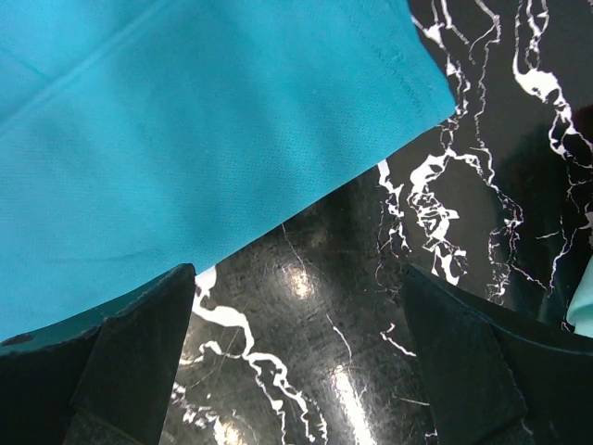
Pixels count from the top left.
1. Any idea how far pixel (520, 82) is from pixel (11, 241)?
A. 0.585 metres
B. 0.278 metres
B
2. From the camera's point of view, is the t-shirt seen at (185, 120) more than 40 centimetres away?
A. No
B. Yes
A
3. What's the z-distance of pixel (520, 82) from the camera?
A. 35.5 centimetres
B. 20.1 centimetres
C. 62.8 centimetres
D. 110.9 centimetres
B
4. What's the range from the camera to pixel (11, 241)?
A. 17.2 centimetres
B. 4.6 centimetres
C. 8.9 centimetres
A
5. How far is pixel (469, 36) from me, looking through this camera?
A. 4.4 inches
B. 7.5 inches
B
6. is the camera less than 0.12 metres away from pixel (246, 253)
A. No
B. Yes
A
